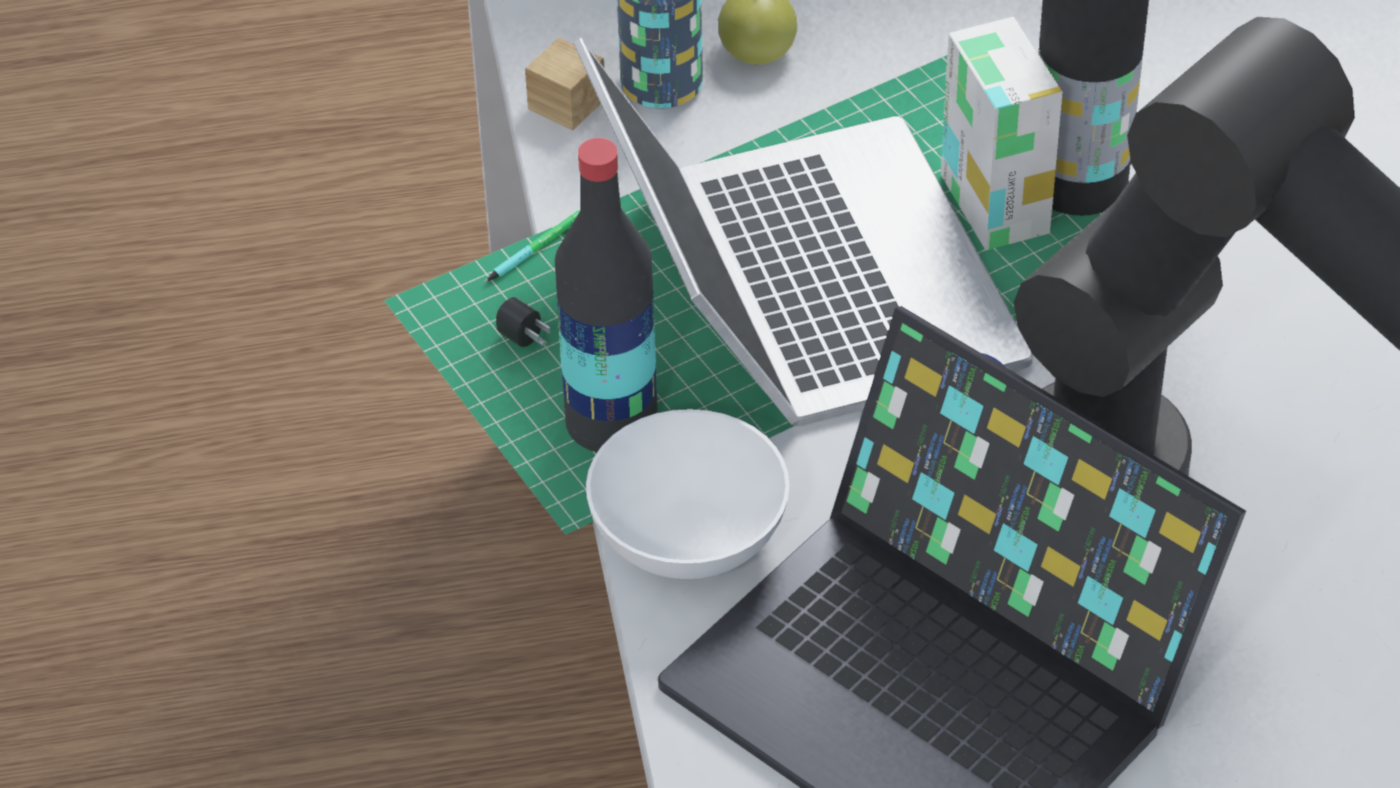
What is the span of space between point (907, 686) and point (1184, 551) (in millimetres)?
240

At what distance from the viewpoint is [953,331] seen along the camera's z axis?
2735 mm

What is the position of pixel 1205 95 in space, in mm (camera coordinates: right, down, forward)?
(345, -204, 2239)

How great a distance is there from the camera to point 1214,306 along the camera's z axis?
2.77 metres

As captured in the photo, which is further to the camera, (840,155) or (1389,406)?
(840,155)

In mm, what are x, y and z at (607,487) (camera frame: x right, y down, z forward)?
(-73, 74, 2598)

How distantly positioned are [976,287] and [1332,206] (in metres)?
0.55

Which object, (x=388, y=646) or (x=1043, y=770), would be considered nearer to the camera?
(x=1043, y=770)

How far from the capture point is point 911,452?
8.305ft

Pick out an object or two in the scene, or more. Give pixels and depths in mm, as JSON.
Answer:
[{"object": "plug", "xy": [520, 322], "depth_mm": 2720}]

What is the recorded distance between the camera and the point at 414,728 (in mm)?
3366

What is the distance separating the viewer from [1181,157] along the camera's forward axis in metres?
2.27

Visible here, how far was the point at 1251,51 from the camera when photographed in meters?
2.27

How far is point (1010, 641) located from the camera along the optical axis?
2.51m

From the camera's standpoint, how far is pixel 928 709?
247.0 cm

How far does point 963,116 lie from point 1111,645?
21.08 inches

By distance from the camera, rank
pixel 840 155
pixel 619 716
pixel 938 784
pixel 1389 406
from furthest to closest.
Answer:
1. pixel 619 716
2. pixel 840 155
3. pixel 1389 406
4. pixel 938 784

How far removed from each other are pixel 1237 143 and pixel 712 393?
62.5 centimetres
